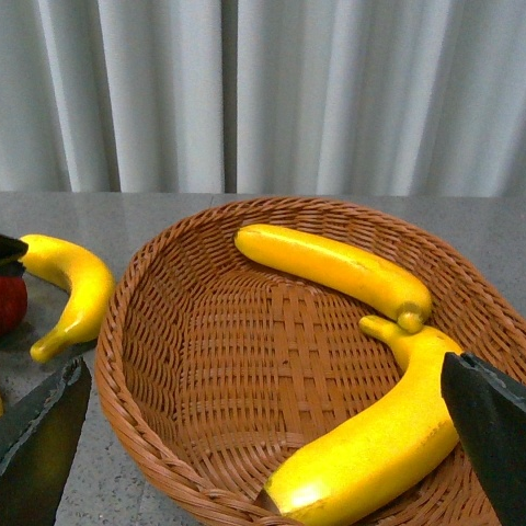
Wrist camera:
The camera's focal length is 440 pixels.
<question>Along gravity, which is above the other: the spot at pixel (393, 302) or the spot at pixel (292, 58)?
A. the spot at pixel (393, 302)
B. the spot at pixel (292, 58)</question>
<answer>B.</answer>
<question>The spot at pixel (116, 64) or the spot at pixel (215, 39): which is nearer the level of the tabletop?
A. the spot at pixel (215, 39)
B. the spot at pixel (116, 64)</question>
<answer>B.</answer>
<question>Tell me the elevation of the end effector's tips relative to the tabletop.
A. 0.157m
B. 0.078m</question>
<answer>A.</answer>
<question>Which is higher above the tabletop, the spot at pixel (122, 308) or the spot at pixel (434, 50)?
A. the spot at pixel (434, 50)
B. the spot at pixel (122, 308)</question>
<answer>A.</answer>
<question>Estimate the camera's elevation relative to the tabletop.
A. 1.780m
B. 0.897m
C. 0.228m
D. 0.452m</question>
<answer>C.</answer>
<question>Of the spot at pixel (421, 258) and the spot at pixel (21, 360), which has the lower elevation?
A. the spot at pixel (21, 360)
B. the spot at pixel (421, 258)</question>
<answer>A.</answer>
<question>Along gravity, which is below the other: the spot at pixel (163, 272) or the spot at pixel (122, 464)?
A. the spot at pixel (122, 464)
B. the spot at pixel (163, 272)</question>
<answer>A.</answer>
